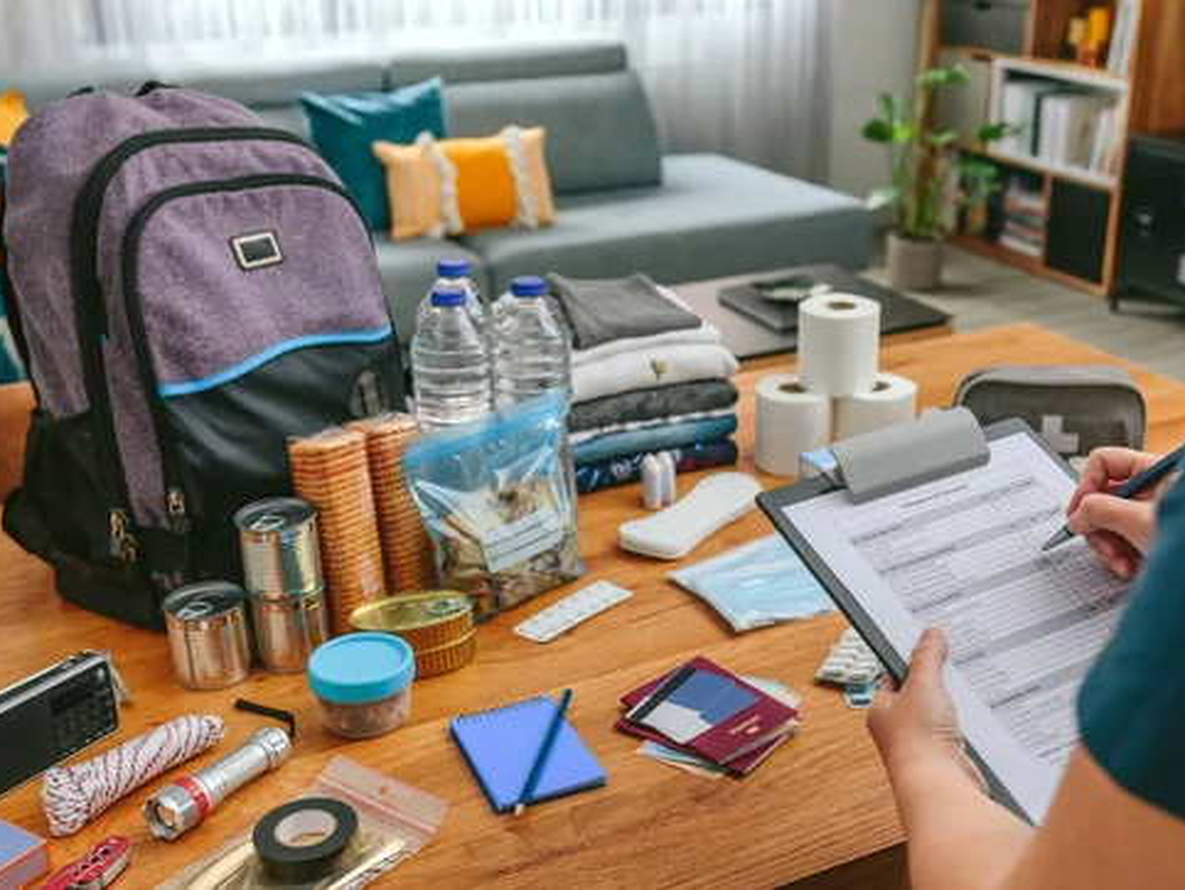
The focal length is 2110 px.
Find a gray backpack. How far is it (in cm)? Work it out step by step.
Position in the image: (178, 330)
Edge pixels: (143, 625), (202, 94)
Size in the image = sqrt((202 - 143)**2 + (625 - 94)**2) = 534 px
Actual size ~ 41.2 cm
Depth = focal length * actual size / size in the image = 2110 * 41.2 / 534 = 162.8 cm
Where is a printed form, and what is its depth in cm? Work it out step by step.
Position in the image: (984, 598)
Edge pixels: (915, 490), (1073, 751)
Size in the image = sqrt((1073 - 915)**2 + (751 - 490)**2) = 305 px
Actual size ~ 20.9 cm
Depth = focal length * actual size / size in the image = 2110 * 20.9 / 305 = 144.6 cm
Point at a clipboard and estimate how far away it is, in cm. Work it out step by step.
Position in the image: (886, 478)
Edge pixels: (896, 429), (999, 802)
Size in the image = sqrt((999 - 896)**2 + (802 - 429)**2) = 387 px
Actual size ~ 28.2 cm
Depth = focal length * actual size / size in the image = 2110 * 28.2 / 387 = 153.8 cm
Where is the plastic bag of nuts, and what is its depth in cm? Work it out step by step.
Position in the image: (500, 502)
Edge pixels: (497, 411), (505, 608)
Size in the image = sqrt((505 - 497)**2 + (608 - 411)**2) = 197 px
Actual size ~ 15.5 cm
Depth = focal length * actual size / size in the image = 2110 * 15.5 / 197 = 166.0 cm
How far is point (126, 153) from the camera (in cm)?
159.8
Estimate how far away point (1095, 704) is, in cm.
100.2
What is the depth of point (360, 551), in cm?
161.1
